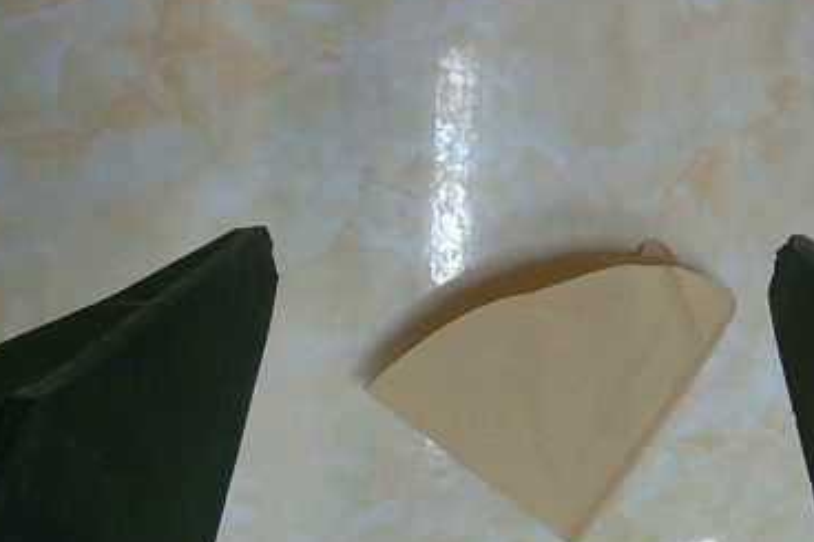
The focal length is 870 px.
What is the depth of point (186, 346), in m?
0.113
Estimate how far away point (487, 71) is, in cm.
29.1
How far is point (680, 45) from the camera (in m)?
0.323
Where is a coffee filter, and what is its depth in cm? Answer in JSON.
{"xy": [556, 379], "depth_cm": 30.4}
